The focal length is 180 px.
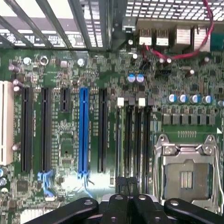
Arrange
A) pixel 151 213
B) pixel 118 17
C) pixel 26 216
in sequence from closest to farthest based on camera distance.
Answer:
pixel 151 213
pixel 118 17
pixel 26 216

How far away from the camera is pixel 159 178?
0.205 metres

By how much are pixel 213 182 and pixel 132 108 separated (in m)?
0.128

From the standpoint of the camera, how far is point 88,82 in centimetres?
20.7

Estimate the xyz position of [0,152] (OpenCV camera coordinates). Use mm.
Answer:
(-115, 41, 190)

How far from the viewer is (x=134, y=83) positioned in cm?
20.8

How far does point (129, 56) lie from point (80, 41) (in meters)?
0.057

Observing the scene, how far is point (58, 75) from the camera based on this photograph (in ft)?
0.678

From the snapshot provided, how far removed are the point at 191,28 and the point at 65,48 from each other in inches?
5.32

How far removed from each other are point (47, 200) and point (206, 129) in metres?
0.198

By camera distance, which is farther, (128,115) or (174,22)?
(128,115)

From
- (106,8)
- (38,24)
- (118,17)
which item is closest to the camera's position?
(106,8)

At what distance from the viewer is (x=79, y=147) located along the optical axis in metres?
0.200

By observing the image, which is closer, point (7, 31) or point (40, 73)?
point (7, 31)

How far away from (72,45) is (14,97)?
0.085m

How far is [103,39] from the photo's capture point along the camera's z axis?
177mm

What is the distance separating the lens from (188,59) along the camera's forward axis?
8.22 inches

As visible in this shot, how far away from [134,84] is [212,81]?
9.1 centimetres

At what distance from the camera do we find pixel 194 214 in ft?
0.297

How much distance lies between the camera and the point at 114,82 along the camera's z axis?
0.681 feet

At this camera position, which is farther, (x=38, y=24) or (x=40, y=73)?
(x=40, y=73)

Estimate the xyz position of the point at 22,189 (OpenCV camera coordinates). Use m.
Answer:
(-0.099, 0.086, 0.204)

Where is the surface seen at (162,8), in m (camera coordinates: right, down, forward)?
(0.044, -0.088, 0.156)
